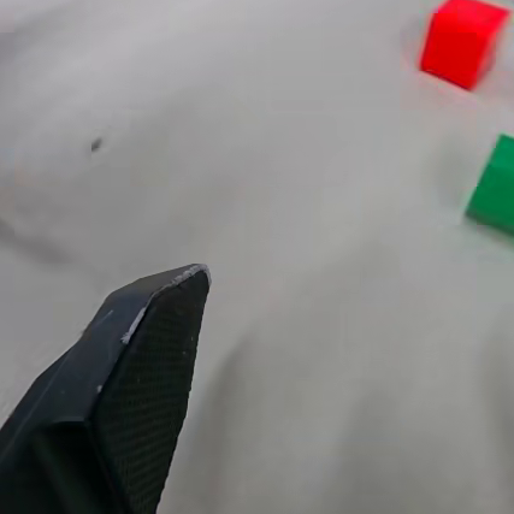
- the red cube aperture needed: 3.5 centimeters
